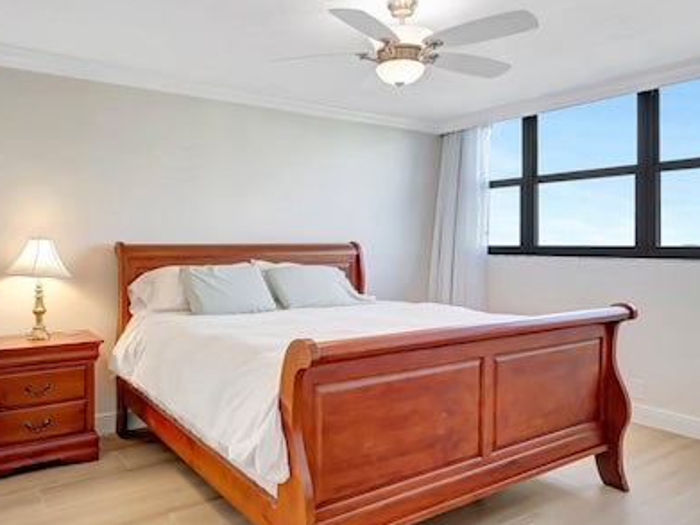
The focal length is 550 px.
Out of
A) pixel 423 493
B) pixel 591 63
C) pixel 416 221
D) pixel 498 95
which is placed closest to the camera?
pixel 423 493

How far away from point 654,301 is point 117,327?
11.6ft

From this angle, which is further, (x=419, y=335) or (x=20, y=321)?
(x=20, y=321)

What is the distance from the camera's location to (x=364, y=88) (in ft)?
13.1

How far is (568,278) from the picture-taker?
442cm

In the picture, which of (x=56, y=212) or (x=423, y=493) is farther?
(x=56, y=212)

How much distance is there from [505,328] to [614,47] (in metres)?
2.02

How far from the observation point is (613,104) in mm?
4304

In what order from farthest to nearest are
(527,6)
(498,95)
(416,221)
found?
1. (416,221)
2. (498,95)
3. (527,6)

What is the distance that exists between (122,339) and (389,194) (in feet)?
8.88

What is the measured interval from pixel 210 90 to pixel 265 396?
8.70 feet

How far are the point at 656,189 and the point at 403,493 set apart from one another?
3.01 meters

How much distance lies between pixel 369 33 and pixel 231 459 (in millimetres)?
1753

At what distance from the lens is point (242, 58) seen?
332cm

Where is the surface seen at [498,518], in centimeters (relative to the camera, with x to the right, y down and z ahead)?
(65, 114, 256)

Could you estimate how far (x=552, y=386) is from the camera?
2.66 meters

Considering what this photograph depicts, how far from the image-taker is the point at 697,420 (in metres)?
3.73

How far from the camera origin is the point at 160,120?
3624mm

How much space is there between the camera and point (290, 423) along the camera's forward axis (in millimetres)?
1743

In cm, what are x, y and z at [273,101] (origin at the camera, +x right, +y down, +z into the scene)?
(-60, -122, 415)

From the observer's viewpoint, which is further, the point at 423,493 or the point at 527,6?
the point at 527,6

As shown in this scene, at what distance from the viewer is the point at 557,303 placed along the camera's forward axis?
449cm

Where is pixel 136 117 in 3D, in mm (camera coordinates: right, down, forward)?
(-1413, -959, 3522)
